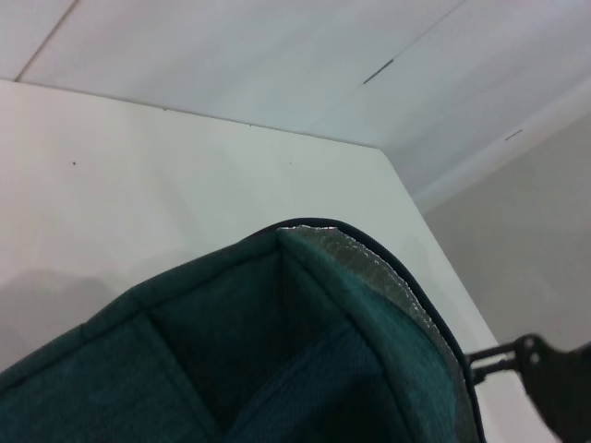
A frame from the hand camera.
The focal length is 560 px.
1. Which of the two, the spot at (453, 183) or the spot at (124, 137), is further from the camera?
The spot at (453, 183)
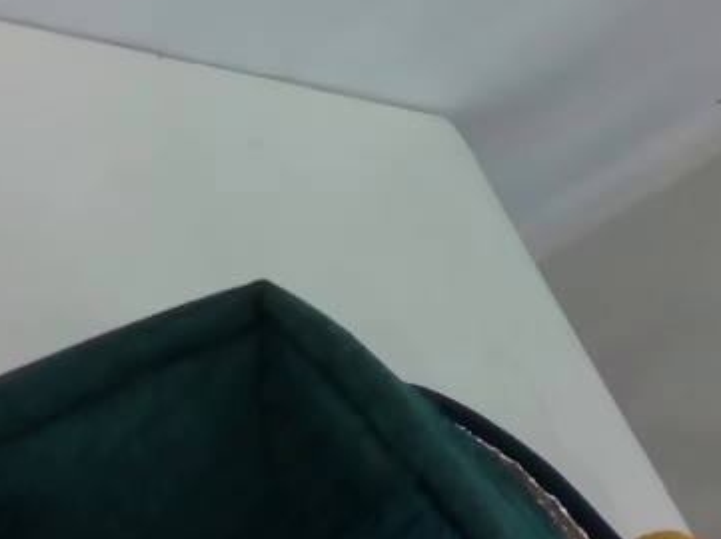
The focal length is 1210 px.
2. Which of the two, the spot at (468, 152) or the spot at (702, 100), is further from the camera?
The spot at (702, 100)
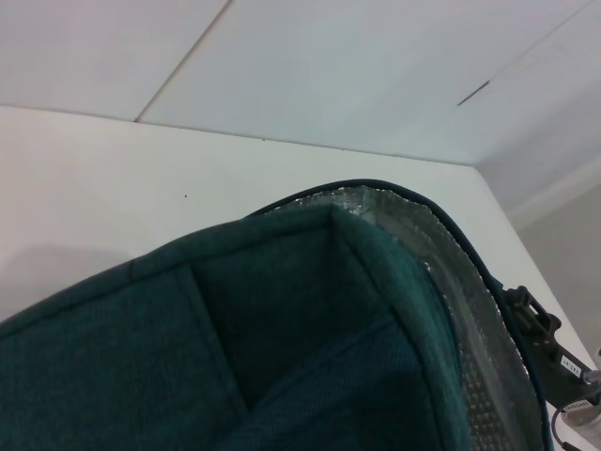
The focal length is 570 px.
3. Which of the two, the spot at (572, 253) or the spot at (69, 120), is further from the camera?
The spot at (572, 253)
